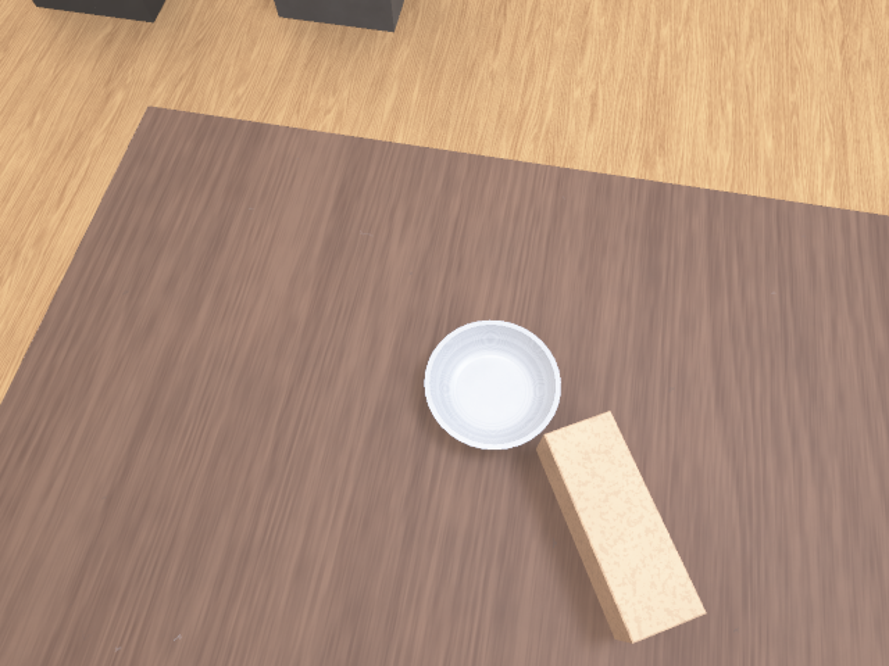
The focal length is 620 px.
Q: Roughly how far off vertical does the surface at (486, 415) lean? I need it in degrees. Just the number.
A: 89
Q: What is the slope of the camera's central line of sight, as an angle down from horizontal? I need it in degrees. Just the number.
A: 67
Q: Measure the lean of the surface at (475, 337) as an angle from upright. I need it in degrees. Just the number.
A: 39
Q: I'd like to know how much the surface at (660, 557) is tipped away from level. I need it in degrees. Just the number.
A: 0
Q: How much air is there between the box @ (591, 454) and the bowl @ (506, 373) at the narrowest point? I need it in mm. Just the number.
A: 4
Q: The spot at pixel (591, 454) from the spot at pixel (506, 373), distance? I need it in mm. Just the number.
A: 78
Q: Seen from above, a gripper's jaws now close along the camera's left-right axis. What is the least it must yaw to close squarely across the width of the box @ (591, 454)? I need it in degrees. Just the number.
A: 17
